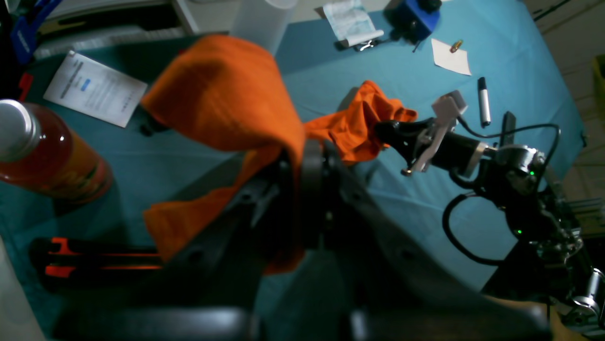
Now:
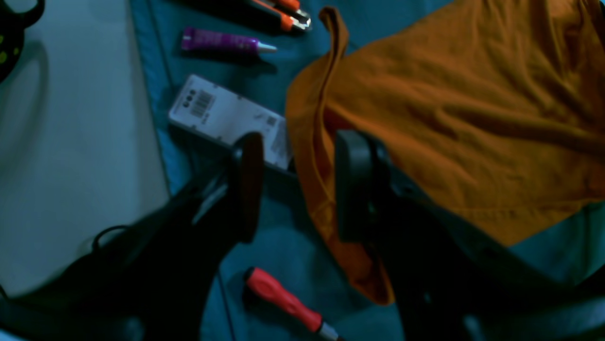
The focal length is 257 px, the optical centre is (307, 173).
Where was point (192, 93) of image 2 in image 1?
out of view
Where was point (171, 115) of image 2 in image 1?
out of view
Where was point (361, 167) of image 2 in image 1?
moved
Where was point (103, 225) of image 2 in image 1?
out of view
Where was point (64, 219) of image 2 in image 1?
out of view
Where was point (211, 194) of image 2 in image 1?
on the gripper
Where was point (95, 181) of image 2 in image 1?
out of view
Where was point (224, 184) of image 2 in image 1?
on the gripper
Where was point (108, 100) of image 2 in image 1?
out of view
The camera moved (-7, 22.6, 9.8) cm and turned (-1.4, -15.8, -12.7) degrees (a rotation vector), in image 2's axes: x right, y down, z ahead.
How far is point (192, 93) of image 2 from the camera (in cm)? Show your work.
Match in image 1: out of view, so can't triangulate
Depth ~ 22.3 cm
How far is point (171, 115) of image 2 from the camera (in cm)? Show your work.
Match in image 1: out of view, so can't triangulate
Depth ~ 21.7 cm
